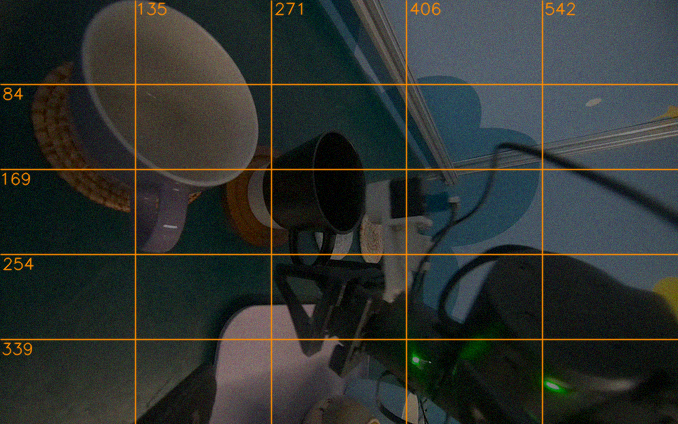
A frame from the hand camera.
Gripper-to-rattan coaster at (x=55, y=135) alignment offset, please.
left 16.9 cm, up 7.4 cm
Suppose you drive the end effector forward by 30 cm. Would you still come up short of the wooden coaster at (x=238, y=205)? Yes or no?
no
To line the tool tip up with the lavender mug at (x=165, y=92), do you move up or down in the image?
up
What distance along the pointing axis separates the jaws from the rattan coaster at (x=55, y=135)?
~9.6 cm
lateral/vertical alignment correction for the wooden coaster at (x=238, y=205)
left 9.4 cm, up 0.3 cm
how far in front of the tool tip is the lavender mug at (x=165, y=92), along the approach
~14.1 cm
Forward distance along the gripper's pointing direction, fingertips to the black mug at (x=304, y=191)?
~12.9 cm
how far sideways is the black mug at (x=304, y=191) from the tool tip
left 2.2 cm
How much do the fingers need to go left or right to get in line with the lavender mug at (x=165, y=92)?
left 12.2 cm
